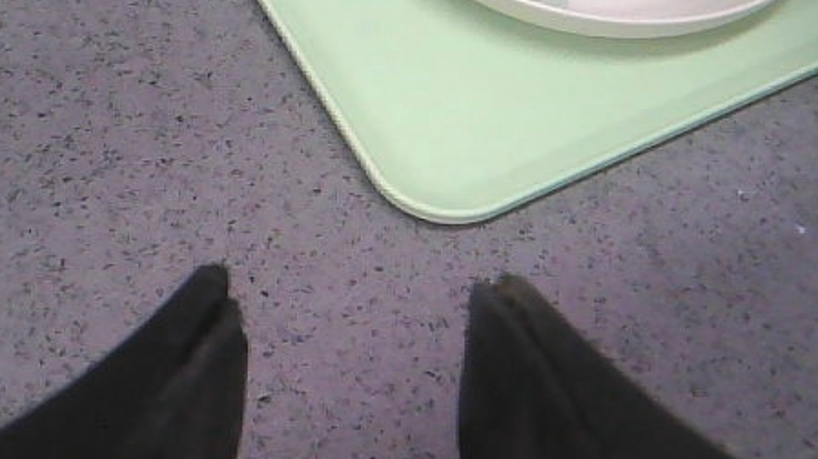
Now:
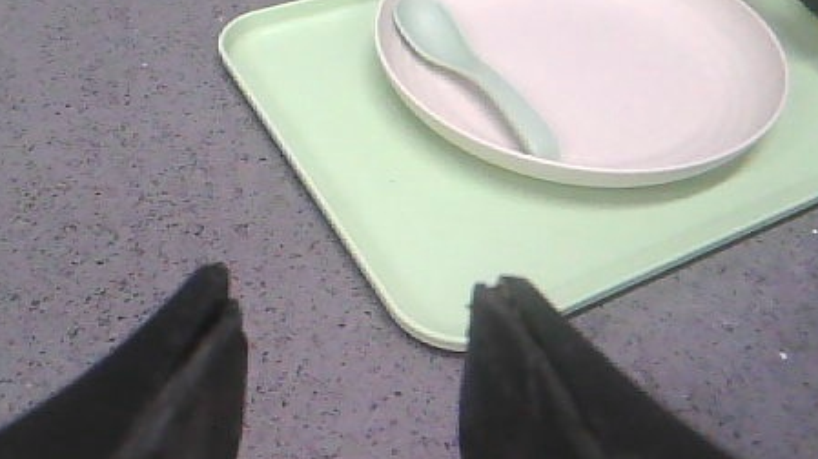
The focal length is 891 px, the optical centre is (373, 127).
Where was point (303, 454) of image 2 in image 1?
[273, 335]
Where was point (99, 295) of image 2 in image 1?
[41, 153]
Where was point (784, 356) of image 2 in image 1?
[802, 230]
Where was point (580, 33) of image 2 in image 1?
out of view
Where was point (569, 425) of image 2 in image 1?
on the gripper
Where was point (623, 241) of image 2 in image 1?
[633, 99]
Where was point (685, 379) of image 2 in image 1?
[694, 255]
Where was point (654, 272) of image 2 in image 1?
[667, 136]
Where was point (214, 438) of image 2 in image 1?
on the gripper
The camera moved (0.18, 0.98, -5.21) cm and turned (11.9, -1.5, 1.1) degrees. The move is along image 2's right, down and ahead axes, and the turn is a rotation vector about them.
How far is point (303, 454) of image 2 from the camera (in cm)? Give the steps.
Match in image 1: (273, 335)
Lens distortion: small
Corrected for the turn = (273, 335) rotated by (-11.9, 1.5, -1.1) degrees = (296, 544)
Parallax in y = 544 - 454 = 90 px
Pixels from centre = 544 - 127 = 417 px
Depth = (focal length * move down - pixels from centre * move ahead) / parallax = (891 * 0.98 - 417 * (-5.21)) / 90 = (873.18 - (-2172.57)) / 90 = 3045.75 / 90 = 33.8 cm
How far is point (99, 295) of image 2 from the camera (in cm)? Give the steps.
Match in image 1: (41, 153)
Lens distortion: small
Corrected for the turn = (41, 153) rotated by (-11.9, 1.5, -1.1) degrees = (61, 347)
Parallax in y = 347 - 295 = 52 px
Pixels from centre = 347 - 127 = 220 px
Depth = (focal length * move down - pixels from centre * move ahead) / parallax = (891 * 0.98 - 220 * (-5.21)) / 52 = (873.18 - (-1146.2)) / 52 = 2019.38 / 52 = 38.8 cm
